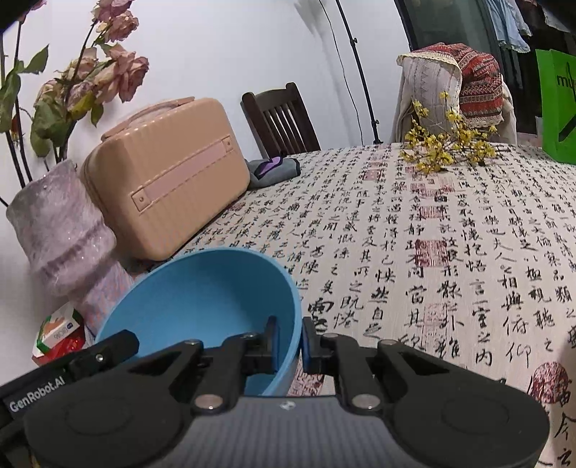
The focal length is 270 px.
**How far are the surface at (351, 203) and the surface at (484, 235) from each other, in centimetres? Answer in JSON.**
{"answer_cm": 22.0}

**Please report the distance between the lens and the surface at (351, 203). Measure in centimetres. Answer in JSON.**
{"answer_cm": 42.5}

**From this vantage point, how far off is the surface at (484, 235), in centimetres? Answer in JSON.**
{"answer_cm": 26.8}

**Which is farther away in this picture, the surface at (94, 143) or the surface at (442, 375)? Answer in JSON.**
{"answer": "surface at (94, 143)"}

